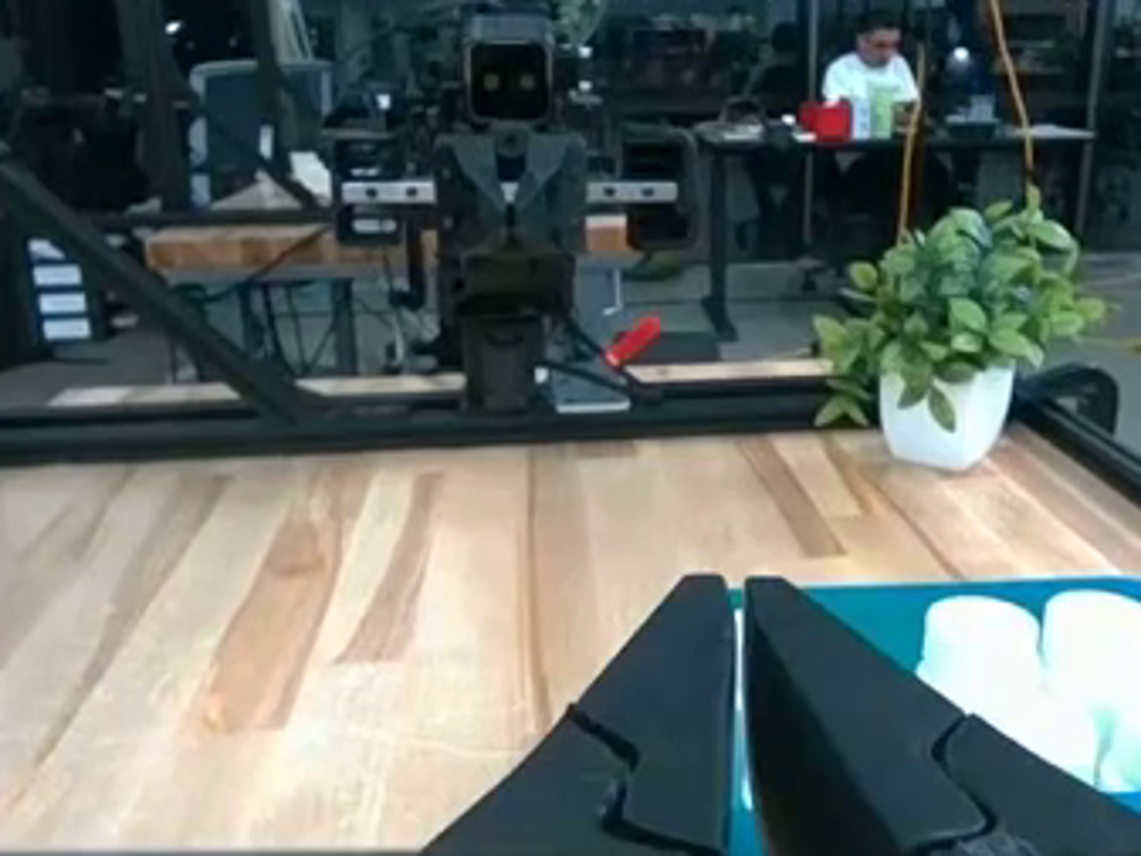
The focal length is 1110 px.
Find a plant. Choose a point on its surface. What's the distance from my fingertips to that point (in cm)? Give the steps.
Where the fingertips would meet: at (762, 632), depth: about 10.9 cm
Plant: at (966, 299), depth: about 64.7 cm
Forward = object depth - fingertip depth = 64.7 - 10.9 = 53.8 cm
Right of the fingertips: about 17.2 cm
Down from the fingertips: about -10.3 cm
Straight-line distance = sqrt(forward^2 + right^2 + down^2) = sqrt(53.8^2 + 17.2^2 + (-10.3)^2) = 57.4 cm
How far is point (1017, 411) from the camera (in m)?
0.78
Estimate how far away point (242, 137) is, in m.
2.53
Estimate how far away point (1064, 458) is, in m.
0.73
